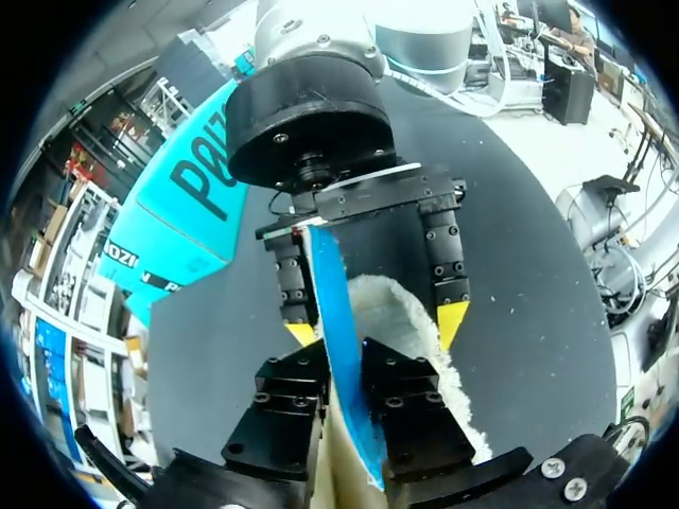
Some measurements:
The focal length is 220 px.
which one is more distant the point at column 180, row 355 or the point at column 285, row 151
Looks like the point at column 180, row 355.
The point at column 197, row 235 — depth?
It's 8.5 in away.
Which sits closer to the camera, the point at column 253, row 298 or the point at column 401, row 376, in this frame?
That would be the point at column 401, row 376.
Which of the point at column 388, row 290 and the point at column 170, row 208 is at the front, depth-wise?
Closer: the point at column 388, row 290
